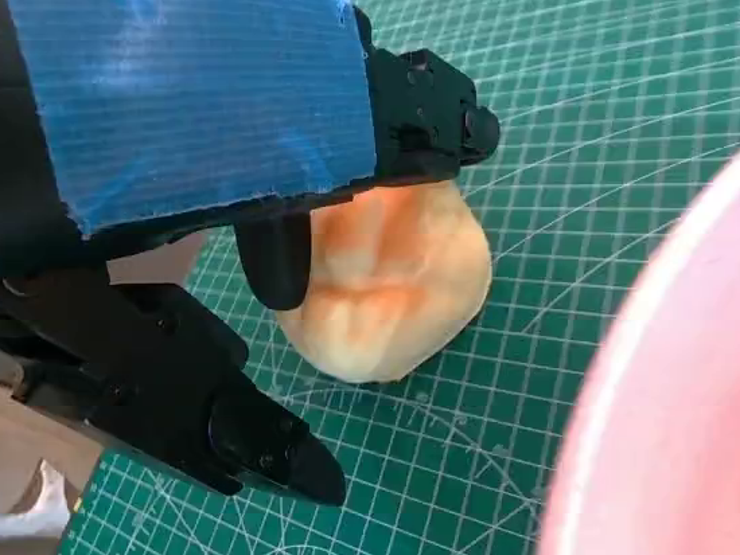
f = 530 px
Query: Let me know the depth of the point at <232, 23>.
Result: 6.3 cm
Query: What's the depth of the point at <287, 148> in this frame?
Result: 7.1 cm
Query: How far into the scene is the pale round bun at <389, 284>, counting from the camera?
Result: 15.2 cm
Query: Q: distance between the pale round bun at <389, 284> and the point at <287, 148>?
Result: 8.5 cm
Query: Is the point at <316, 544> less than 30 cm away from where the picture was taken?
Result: yes
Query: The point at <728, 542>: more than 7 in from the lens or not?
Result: no
